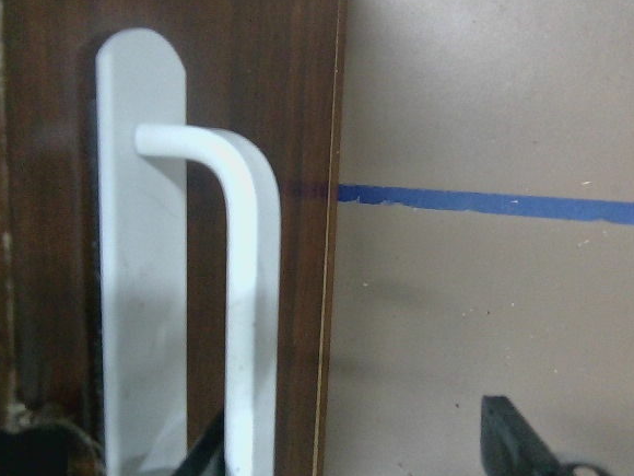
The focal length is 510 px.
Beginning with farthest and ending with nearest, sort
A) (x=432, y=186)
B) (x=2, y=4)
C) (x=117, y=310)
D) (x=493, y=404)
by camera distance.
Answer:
1. (x=432, y=186)
2. (x=493, y=404)
3. (x=117, y=310)
4. (x=2, y=4)

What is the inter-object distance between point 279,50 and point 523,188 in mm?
129

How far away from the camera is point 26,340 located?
0.103 meters

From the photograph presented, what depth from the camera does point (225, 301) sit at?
162 mm

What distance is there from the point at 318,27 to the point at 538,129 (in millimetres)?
110

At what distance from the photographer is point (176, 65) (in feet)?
0.418

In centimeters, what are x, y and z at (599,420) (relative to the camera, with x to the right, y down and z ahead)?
(13.2, 8.5, 23.5)

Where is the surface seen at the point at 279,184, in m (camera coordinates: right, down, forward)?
(-0.015, -0.022, 0.204)

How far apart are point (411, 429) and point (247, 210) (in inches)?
8.10

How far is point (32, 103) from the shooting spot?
0.325 ft

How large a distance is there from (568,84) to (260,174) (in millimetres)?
176

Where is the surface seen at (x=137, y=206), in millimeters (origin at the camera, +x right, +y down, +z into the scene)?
(-43, -8, 121)

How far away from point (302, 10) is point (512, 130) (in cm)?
11.0

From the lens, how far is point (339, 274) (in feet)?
0.911

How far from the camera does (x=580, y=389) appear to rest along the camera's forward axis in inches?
9.31

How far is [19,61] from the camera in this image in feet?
0.315

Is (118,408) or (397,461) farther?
(397,461)

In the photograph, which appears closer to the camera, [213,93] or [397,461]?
[213,93]

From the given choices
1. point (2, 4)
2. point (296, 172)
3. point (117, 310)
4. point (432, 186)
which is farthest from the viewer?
point (432, 186)

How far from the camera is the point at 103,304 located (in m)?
0.118

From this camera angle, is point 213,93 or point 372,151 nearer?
point 213,93

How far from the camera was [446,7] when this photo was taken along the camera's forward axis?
0.240m

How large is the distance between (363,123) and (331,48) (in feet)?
0.134
